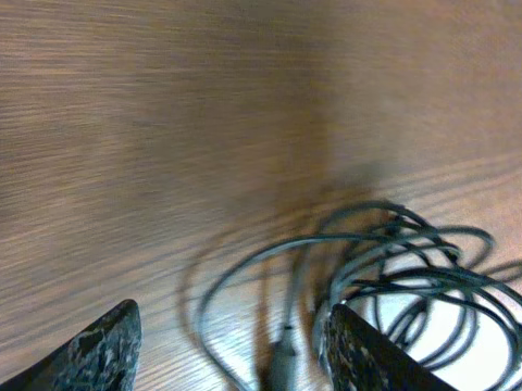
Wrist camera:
forward gap from the jaw tips along the gripper's pointing direction to the plug at pixel (285, 355) ... 6 cm
the plug at pixel (285, 355) horizontal side vs hand ... right
